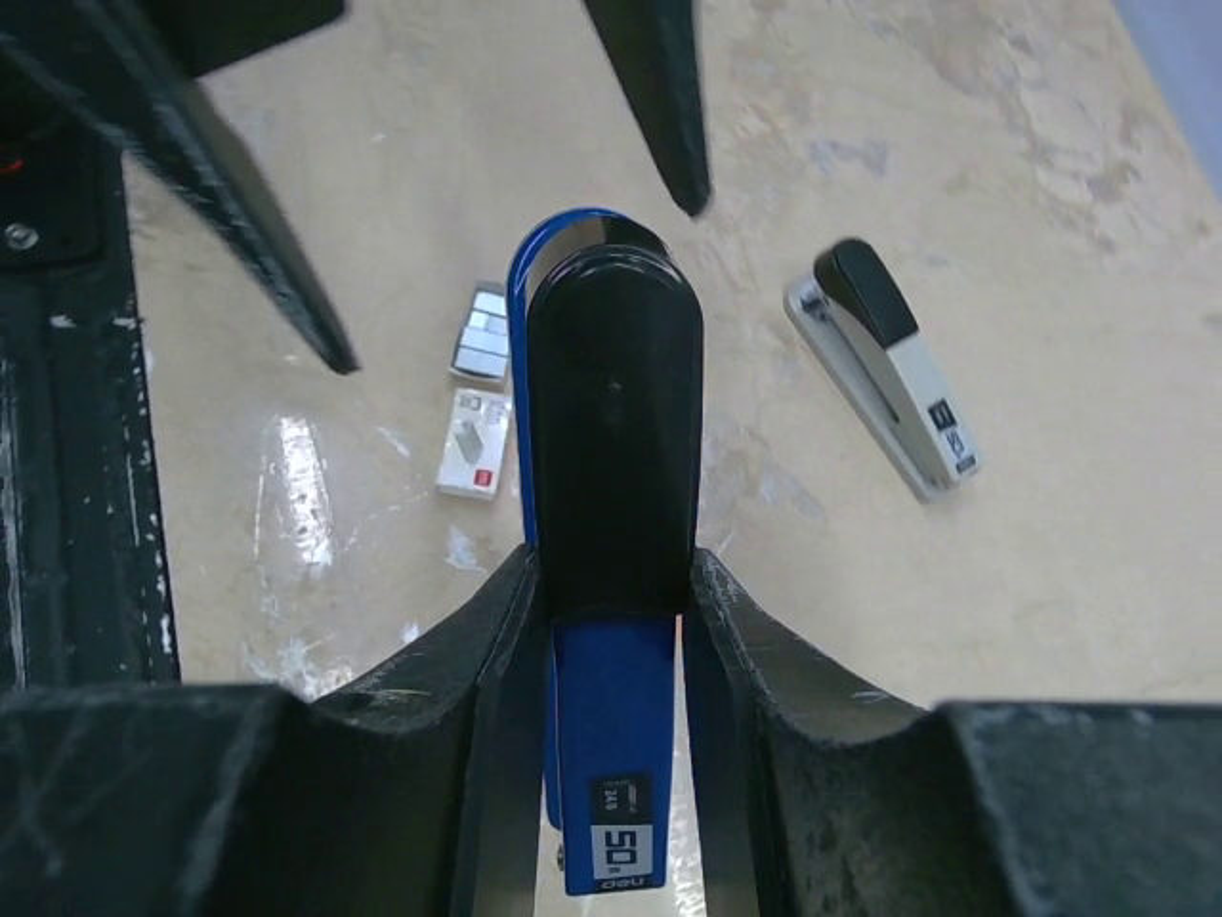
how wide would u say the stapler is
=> 2.1 in.
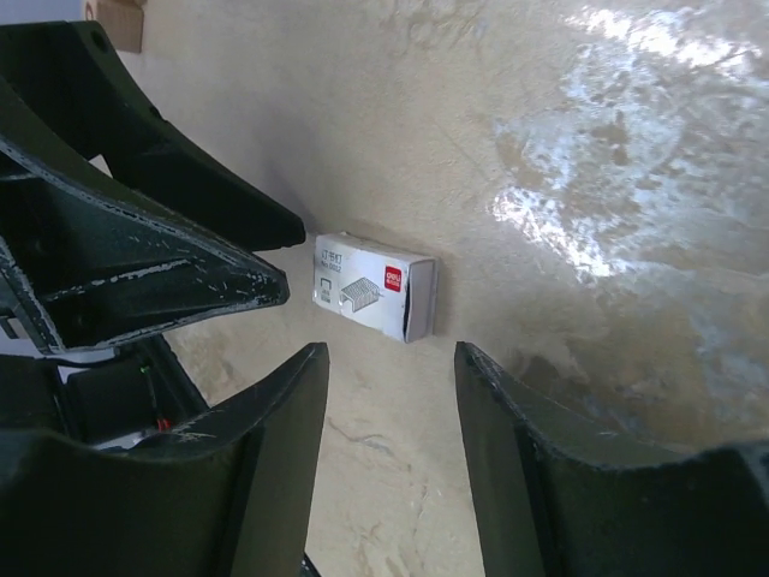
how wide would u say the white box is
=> 1.2 in.
